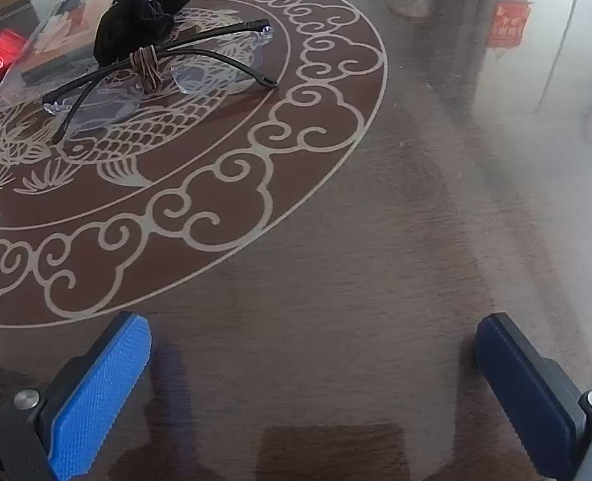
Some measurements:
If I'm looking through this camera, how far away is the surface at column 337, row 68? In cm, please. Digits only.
19.8
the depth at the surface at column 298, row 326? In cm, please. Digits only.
12.5
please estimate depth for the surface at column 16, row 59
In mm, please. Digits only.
242
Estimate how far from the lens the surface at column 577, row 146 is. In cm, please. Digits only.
15.6
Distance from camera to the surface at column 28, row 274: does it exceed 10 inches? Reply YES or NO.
NO
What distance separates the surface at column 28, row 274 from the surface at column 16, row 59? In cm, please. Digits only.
22.9
